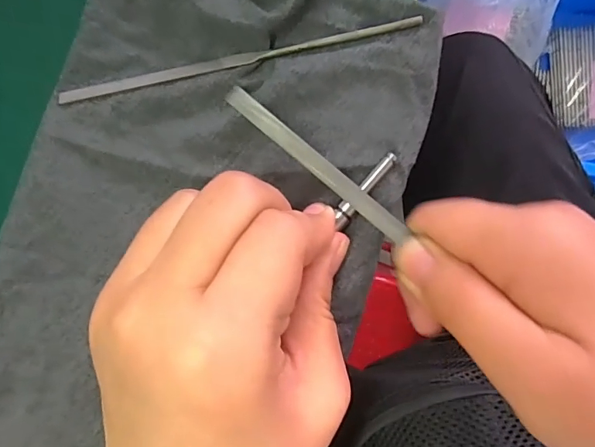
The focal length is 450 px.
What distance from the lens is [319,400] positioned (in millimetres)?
136

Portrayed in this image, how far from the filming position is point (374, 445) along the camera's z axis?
277 millimetres

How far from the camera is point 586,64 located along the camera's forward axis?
717 millimetres

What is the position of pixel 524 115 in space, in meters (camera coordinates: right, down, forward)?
(0.195, -0.093, 0.392)

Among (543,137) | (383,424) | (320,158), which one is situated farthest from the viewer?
(543,137)

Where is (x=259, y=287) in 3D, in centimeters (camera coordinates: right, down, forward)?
(-0.9, 1.6, 11.2)

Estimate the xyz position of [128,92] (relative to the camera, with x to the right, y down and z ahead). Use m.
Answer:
(-0.066, -0.051, 0.173)

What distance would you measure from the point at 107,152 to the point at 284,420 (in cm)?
11.6

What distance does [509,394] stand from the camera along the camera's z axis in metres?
0.13

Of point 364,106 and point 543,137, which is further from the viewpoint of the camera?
point 543,137

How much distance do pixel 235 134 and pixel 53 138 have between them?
2.80 inches

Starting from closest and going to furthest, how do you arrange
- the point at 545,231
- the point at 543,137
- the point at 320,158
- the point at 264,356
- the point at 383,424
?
1. the point at 264,356
2. the point at 545,231
3. the point at 320,158
4. the point at 383,424
5. the point at 543,137

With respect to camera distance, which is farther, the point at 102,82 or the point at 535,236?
the point at 102,82

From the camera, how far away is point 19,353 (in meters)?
0.17

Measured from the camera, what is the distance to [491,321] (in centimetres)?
12.9

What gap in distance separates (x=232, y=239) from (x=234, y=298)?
0.02 m

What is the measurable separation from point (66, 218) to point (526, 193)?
13.83 inches

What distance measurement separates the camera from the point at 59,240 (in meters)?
0.17

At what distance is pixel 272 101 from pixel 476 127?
0.29m

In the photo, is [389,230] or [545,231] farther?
[389,230]

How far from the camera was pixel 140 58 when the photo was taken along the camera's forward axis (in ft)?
0.57

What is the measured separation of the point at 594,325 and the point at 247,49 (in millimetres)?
141

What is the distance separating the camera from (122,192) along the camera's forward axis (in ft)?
0.57
